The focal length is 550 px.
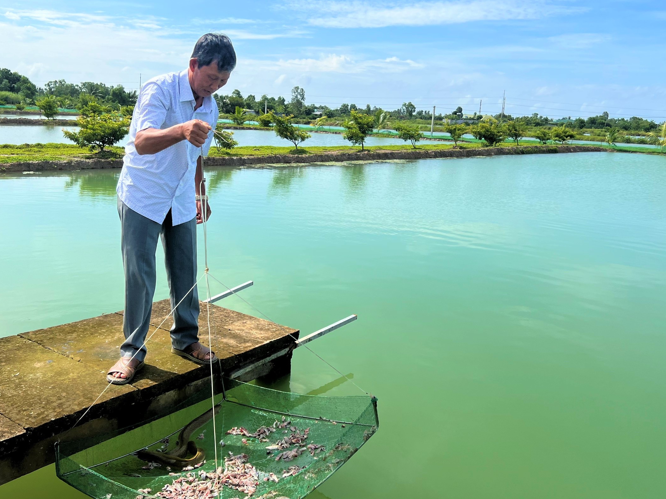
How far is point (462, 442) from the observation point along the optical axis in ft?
9.53

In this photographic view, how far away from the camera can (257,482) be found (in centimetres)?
215

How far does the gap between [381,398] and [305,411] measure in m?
0.82

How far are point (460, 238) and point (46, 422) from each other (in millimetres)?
6432

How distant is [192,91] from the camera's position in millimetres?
2372

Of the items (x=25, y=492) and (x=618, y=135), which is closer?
(x=25, y=492)

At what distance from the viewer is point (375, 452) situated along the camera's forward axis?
109 inches

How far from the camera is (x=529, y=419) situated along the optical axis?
10.3ft

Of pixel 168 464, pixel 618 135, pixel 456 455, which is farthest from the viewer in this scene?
pixel 618 135

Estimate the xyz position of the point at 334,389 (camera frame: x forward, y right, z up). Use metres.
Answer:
(3.40, 0.01, -0.86)

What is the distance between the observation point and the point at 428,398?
3332mm

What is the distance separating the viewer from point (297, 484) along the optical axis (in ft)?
6.74

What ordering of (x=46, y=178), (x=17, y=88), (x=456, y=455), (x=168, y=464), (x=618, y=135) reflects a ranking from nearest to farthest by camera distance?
1. (x=168, y=464)
2. (x=456, y=455)
3. (x=46, y=178)
4. (x=618, y=135)
5. (x=17, y=88)

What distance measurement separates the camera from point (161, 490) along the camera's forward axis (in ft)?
6.75

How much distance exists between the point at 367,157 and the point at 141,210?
19.1 metres

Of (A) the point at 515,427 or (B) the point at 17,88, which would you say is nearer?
(A) the point at 515,427

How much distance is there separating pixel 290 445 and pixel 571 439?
1.58 m

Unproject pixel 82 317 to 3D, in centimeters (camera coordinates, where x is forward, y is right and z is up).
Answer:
(414, -191, -52)

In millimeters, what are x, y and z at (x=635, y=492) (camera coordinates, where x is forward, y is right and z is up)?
(2604, 1388, -1118)

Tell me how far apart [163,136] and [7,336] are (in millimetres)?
2146

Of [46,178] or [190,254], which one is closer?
[190,254]

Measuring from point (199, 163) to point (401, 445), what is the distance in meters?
1.75

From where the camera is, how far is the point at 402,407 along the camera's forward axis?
127 inches
